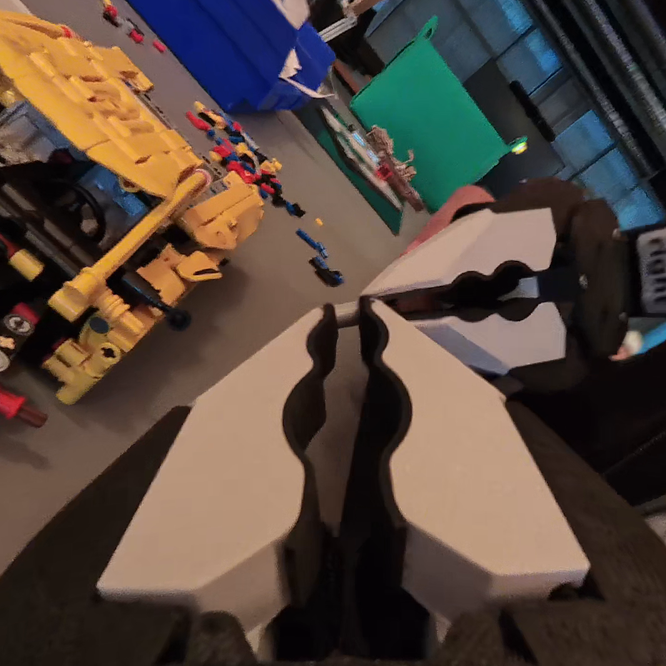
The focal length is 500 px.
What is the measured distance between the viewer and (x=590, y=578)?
0.063 metres

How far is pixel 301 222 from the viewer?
48.4 centimetres

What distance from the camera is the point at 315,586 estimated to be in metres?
0.201

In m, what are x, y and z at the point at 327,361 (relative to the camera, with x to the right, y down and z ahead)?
(-0.001, 0.008, 0.124)

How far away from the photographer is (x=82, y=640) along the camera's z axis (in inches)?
2.30

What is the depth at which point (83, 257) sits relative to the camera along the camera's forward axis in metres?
0.160

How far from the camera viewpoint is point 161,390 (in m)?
0.209

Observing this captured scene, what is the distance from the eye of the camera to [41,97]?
0.152 m

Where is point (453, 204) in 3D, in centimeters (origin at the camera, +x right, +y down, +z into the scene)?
(6.1, -6.3, 25.1)

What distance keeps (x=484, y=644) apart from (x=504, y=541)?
1.5 centimetres

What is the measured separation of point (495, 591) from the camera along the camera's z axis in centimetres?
6.2

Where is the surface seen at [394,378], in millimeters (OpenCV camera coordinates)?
(13, 10, 102)

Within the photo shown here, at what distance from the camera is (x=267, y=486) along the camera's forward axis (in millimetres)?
78
